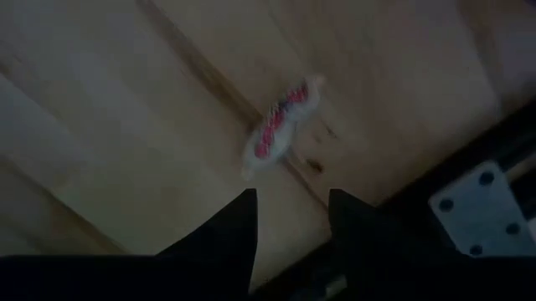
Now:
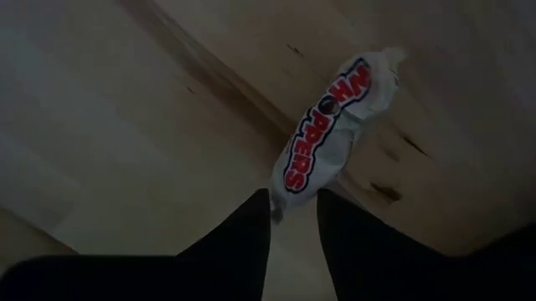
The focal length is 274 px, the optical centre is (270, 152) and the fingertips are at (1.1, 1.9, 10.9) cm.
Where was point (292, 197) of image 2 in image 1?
[259, 163]
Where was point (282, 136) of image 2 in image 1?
[246, 116]
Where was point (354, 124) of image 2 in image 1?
[298, 117]
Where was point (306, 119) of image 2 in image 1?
[271, 112]
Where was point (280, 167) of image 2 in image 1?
[253, 143]
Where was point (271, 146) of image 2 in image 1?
[240, 123]
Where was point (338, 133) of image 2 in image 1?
[289, 122]
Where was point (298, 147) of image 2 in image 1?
[265, 130]
